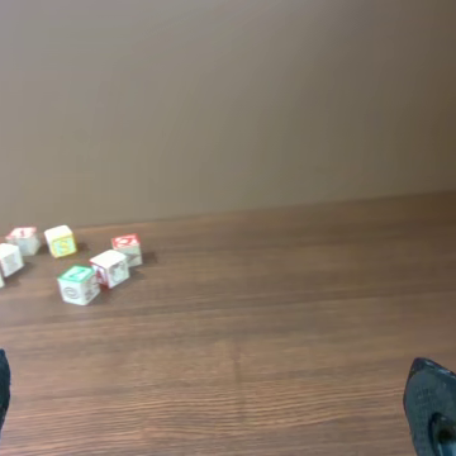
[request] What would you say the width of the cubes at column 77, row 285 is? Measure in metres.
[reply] roughly 0.040 metres
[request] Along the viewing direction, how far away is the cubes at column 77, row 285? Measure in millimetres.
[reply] 430 millimetres, roughly.
